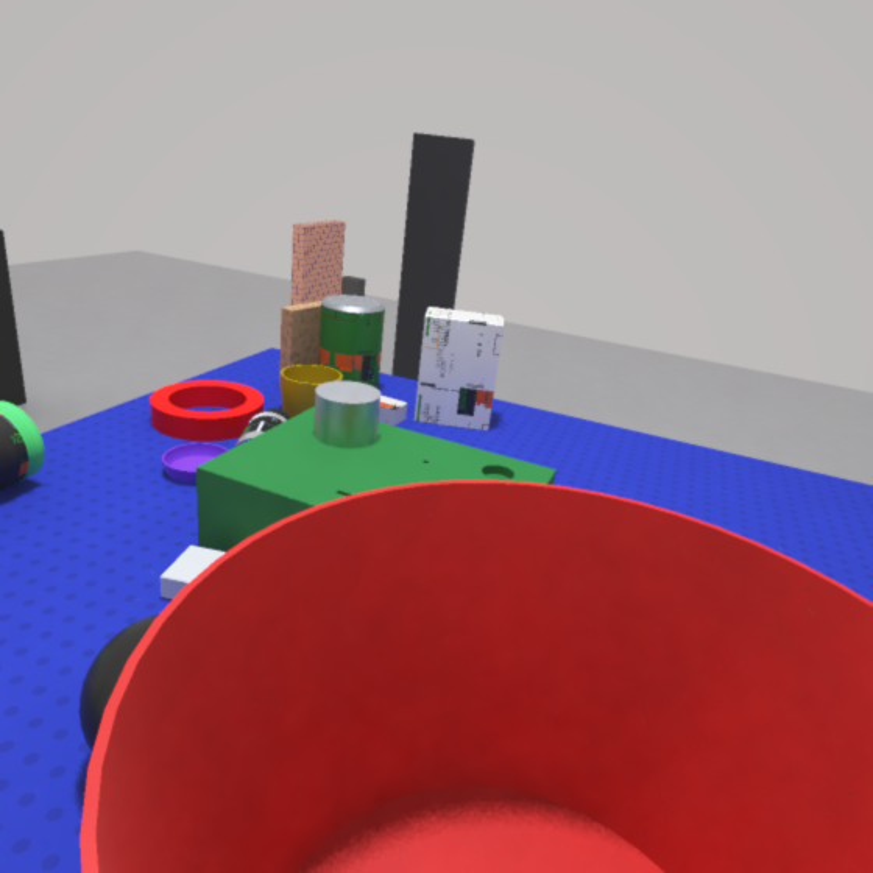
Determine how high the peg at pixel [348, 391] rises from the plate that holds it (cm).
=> 3.7 centimetres.
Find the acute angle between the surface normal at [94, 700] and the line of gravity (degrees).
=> 63°.
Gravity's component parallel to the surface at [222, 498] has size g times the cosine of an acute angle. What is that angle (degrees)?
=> 0°.
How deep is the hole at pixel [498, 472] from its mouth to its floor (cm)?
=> 0.8 centimetres.
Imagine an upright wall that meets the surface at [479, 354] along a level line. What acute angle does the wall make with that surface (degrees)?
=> 0°.
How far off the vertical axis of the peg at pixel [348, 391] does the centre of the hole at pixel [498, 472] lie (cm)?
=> 12.7 centimetres.
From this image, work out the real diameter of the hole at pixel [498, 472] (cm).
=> 2.5 centimetres.
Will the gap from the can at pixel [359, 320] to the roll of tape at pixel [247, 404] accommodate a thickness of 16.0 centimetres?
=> Nope.
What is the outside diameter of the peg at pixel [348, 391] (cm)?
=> 5.1 centimetres.
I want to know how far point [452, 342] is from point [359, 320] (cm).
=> 11.5 centimetres.
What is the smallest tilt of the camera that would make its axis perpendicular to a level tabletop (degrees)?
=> 67°.
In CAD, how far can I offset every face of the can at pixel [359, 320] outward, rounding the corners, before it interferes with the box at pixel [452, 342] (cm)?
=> 5.8 centimetres.
